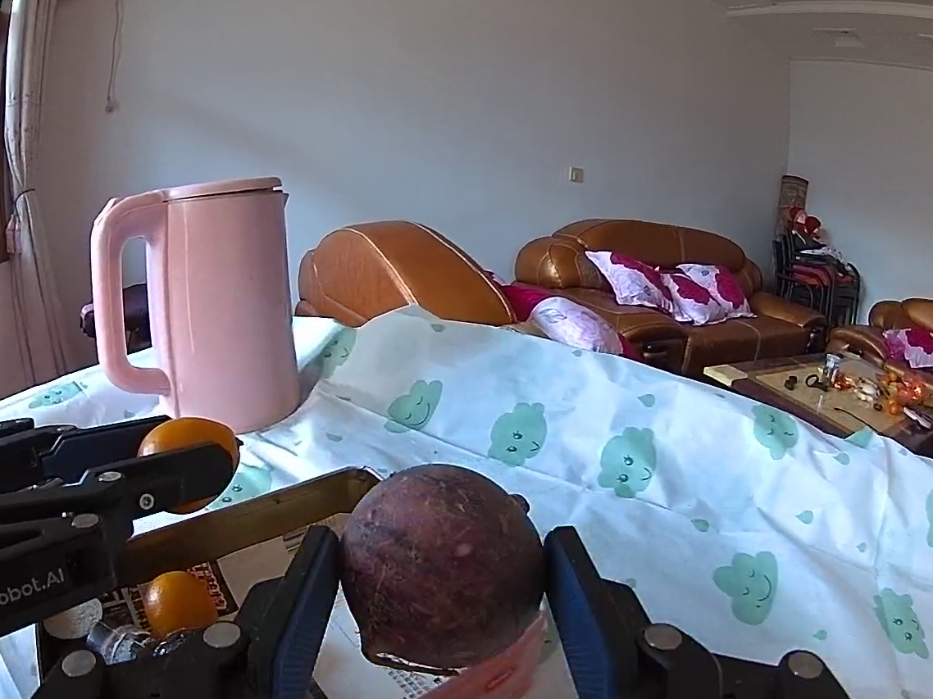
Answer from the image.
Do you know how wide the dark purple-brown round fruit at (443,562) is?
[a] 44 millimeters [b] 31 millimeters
[a] 44 millimeters
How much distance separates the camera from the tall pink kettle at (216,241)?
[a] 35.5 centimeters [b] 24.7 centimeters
[a] 35.5 centimeters
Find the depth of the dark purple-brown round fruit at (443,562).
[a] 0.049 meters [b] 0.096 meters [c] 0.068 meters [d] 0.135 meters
[b] 0.096 meters
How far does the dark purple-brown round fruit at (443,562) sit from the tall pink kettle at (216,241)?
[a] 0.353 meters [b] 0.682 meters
[a] 0.353 meters
